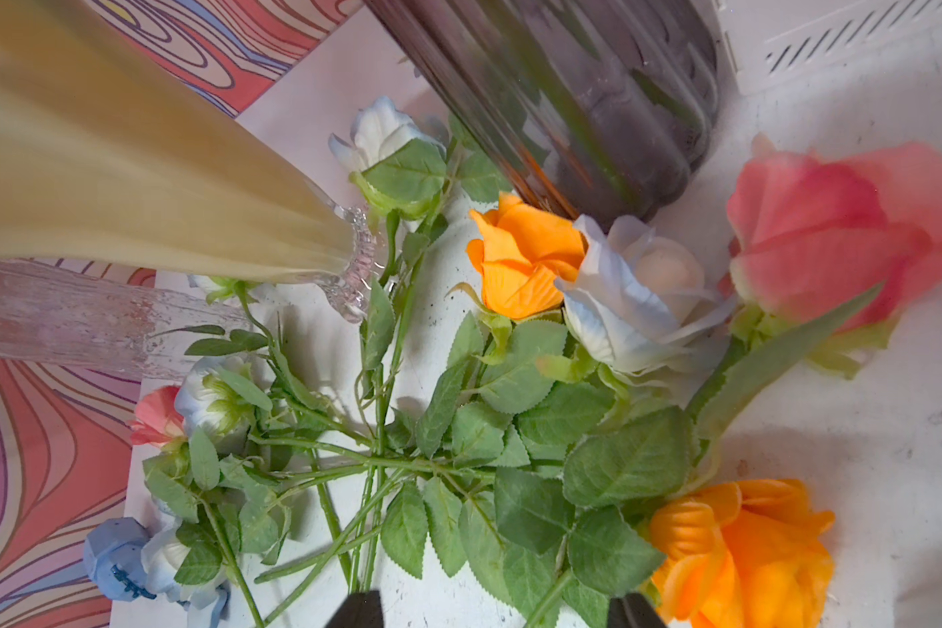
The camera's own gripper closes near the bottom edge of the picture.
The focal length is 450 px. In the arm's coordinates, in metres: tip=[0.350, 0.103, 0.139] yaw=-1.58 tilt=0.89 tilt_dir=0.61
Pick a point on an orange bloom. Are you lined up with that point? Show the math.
Orange bloom: pixel (744, 575)
Spot straight below the gripper: (635, 562)
Error right in the picture ≈ 0.034 m
Error up in the picture ≈ -0.001 m
Picture right, in the arm's axes = (cos(yaw), sin(yaw)) = (cos(-1.58), sin(-1.58)) = (-0.009, -1.000)
Picture up, in the arm's axes = (-sin(yaw), cos(yaw)) = (1.000, -0.009)
Move = error right * picture right + error up * picture up = 0.034 * (-0.009, -1.000) + (-0.001) * (1.000, -0.009) = (-0.001, -0.034) m
Goal = tip + move = (0.350, 0.103) + (-0.001, -0.034) = (0.349, 0.069) m
Length of the move = sqrt((-0.001)^2 + (-0.034)^2) = 0.034 m
Lined up (within 0.02 m)? 0.034 >= 0.02, so no
